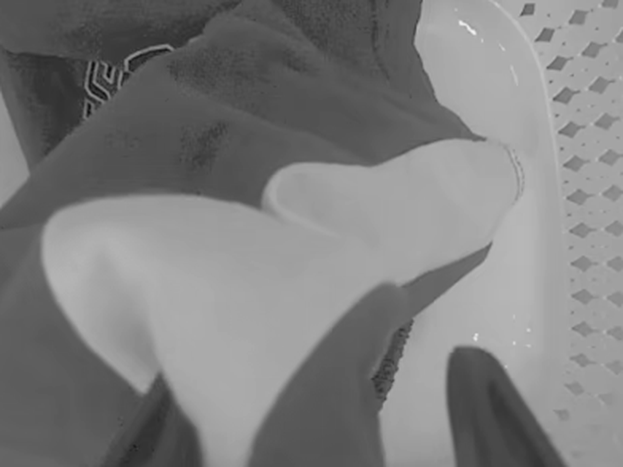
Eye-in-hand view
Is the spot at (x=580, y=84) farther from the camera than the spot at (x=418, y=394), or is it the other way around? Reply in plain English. The spot at (x=418, y=394).
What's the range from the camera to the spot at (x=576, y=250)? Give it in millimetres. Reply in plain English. It's roughly 226 mm from the lens.
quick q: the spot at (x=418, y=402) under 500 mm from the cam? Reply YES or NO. YES
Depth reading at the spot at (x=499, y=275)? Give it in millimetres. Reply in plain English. Its depth is about 253 mm.
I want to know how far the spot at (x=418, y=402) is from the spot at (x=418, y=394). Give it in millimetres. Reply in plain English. Looks like 3 mm.
